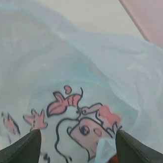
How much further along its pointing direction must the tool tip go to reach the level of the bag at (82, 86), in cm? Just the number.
27.8
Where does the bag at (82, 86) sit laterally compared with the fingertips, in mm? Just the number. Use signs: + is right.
+12
